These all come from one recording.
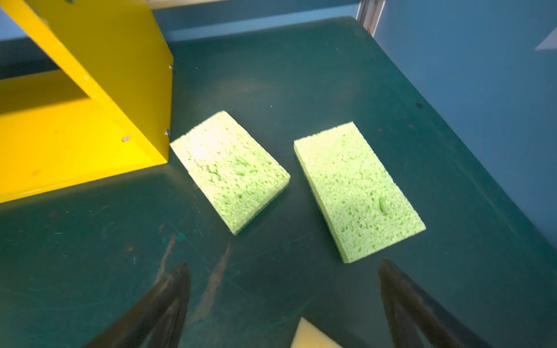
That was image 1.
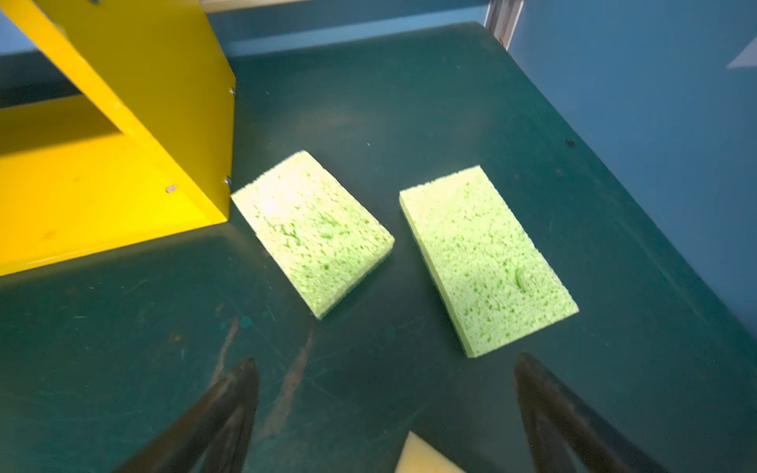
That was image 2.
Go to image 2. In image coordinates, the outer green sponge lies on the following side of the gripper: right.
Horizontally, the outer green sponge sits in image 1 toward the right.
